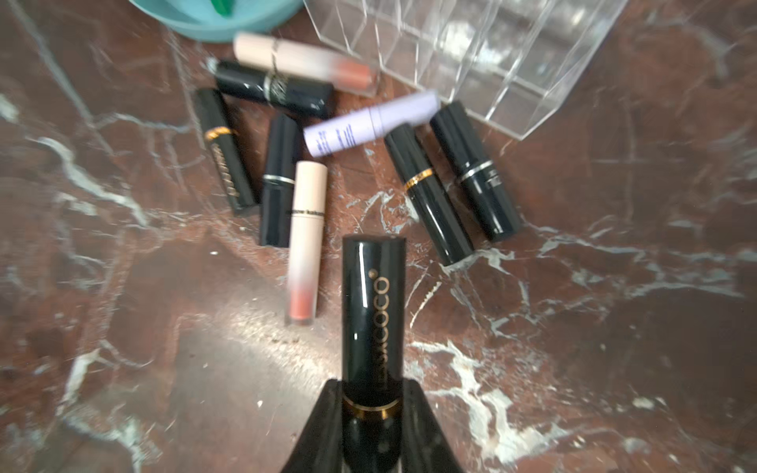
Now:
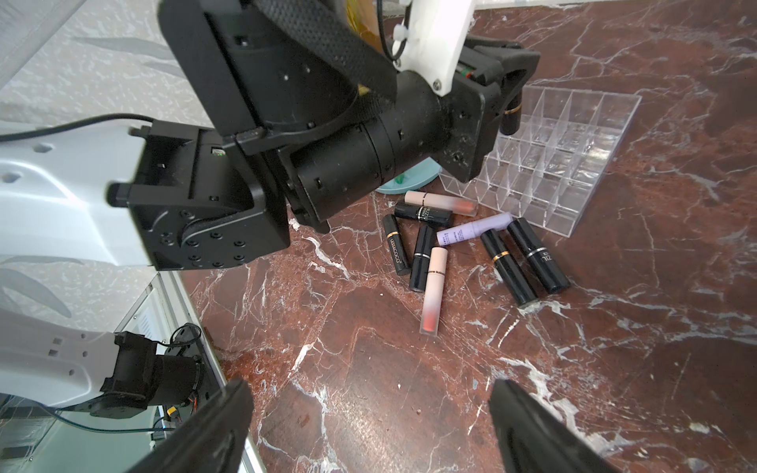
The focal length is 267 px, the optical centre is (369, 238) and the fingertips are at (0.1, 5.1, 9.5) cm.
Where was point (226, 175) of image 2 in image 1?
out of view
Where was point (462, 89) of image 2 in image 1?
out of view
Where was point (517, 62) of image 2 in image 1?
out of view
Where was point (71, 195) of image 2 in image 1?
out of view
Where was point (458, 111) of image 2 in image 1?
out of view
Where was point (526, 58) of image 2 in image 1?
out of view
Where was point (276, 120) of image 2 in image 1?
out of view
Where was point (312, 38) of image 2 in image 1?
out of view
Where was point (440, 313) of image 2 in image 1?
[319, 282]
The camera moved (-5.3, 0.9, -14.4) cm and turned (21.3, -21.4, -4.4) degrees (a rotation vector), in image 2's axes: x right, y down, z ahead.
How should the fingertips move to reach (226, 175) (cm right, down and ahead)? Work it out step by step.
Match in image 1: out of view, so can't triangulate
Depth by eye ≈ 15.3 cm
Right of the camera ≈ -8.2 cm
Down from the camera ≈ -3.4 cm
From the fingertips = (right, down, depth) - fingertips = (-8.2, -3.4, 15.3) - (0.1, 5.1, 9.5) = (-8.3, -8.5, 5.8) cm
Between the fingers? no
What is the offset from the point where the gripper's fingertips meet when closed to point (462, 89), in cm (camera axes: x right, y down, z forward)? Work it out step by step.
Match in image 1: out of view, so can't triangulate
Depth by eye ≈ 15.5 cm
Right of the camera ≈ 5.4 cm
Down from the camera ≈ -8.1 cm
From the fingertips = (right, down, depth) - fingertips = (5.4, -8.1, 15.5) - (0.1, 5.1, 9.5) = (5.3, -13.2, 6.0) cm
Between the fingers? no
